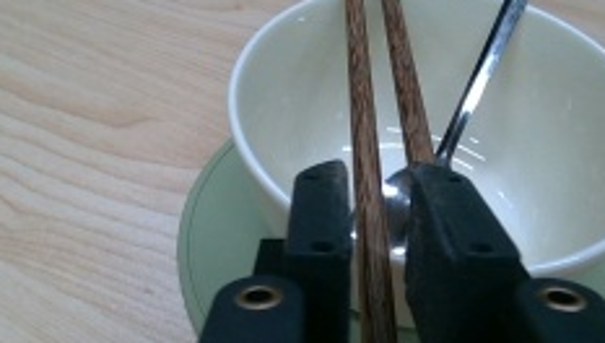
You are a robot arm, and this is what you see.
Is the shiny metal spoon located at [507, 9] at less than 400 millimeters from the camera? Yes
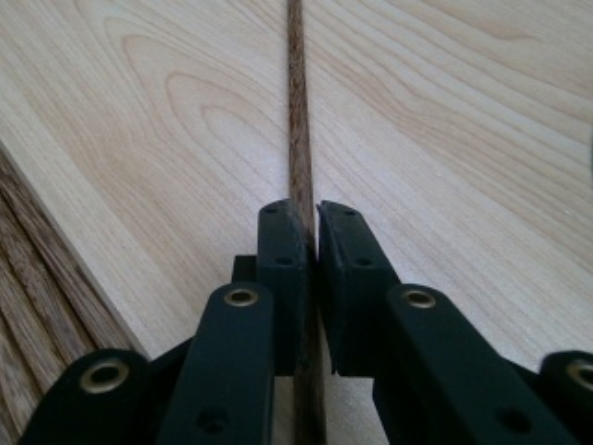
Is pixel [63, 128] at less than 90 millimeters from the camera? No
